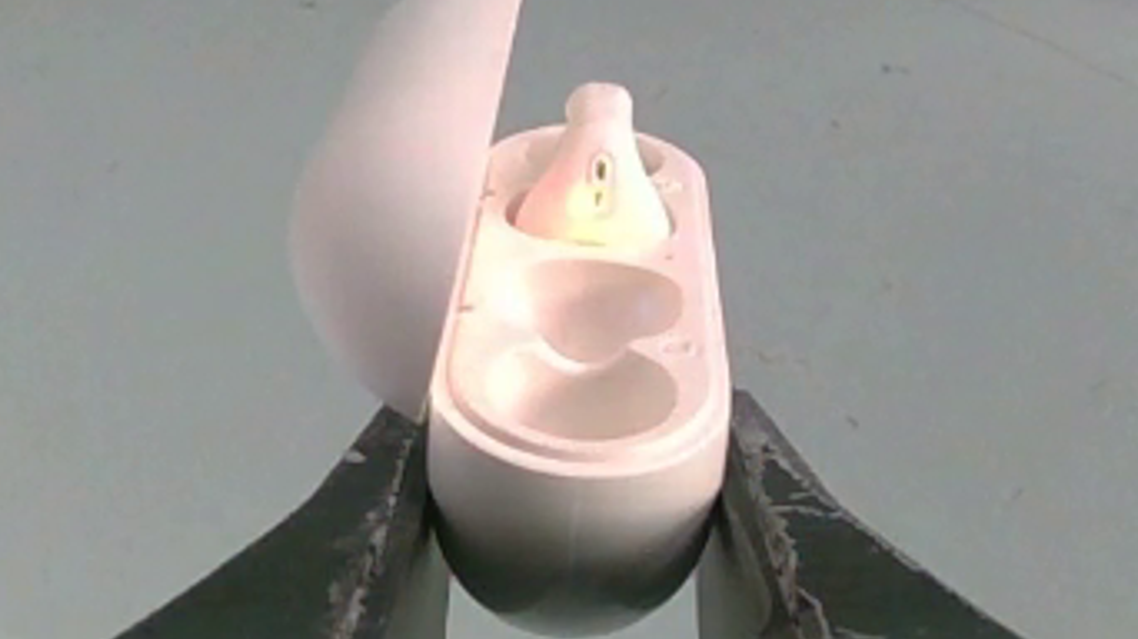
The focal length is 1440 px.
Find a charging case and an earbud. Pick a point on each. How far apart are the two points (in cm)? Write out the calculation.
Charging case: at (537, 341), depth ≈ 12.2 cm
Earbud: at (587, 204), depth ≈ 13.5 cm
Offset in the image plane ≈ 1.3 cm
Depth offset = 13.5 - 12.2 = 1.3 cm
Distance = √(offset in the image plane² + depth offset²) = √(1.3² + 1.3²) = 1.8 cm
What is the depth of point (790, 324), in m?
0.39
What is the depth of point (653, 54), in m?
0.41
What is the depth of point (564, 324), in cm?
12.5
